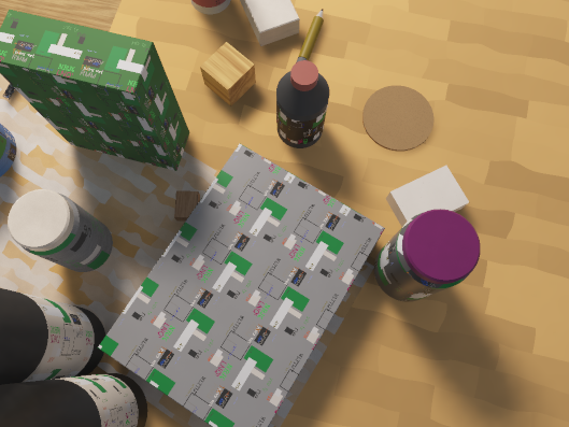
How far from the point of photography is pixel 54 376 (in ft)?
1.61

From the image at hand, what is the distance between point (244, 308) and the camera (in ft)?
1.80

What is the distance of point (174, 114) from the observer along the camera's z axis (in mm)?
589

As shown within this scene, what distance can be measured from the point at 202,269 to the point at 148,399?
16.7 cm

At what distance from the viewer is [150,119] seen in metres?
0.52

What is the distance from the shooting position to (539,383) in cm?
58.5

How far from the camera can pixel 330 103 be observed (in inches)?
26.84

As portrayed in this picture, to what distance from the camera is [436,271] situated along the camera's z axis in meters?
0.47

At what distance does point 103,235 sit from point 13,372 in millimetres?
214

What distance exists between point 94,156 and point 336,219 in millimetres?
331

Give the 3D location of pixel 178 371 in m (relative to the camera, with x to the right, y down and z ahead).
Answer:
(-0.114, 0.169, 0.531)

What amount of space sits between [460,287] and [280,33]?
0.41 meters

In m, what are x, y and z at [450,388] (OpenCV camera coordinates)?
(0.192, 0.203, 0.583)

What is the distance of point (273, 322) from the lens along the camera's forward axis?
546 mm

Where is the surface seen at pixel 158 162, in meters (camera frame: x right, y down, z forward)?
(-0.161, -0.065, 0.639)

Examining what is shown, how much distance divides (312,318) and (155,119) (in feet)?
0.90

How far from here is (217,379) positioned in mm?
529
